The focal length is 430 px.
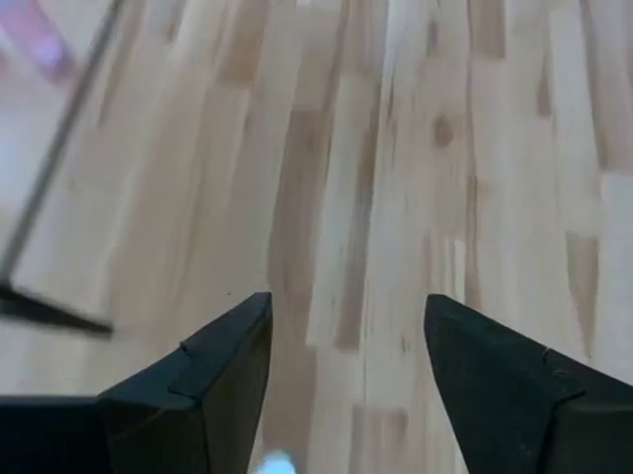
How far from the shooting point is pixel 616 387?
2.45 inches

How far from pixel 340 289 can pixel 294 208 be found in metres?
0.09

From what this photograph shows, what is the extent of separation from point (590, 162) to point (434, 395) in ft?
0.91

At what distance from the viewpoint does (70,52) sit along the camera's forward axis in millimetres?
440

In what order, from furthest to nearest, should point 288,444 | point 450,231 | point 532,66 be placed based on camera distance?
point 532,66 > point 450,231 > point 288,444

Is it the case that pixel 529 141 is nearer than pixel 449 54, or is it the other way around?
pixel 529 141

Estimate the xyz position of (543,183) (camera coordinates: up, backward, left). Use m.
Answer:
(0.051, -0.408, -0.219)

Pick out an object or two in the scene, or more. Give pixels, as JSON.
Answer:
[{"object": "white cap", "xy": [277, 462]}]

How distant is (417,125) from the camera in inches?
16.71

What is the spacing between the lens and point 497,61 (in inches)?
17.94

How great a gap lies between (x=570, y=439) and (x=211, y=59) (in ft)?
1.52

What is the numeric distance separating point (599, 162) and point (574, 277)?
12.7 cm

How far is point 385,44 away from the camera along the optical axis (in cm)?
45.8

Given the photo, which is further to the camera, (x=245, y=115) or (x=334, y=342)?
(x=245, y=115)

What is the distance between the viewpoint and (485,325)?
0.281 feet

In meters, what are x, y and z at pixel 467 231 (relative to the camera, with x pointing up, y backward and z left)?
(0.005, -0.389, -0.138)

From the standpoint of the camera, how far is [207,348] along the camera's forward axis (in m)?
0.07

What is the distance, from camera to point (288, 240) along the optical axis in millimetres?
380
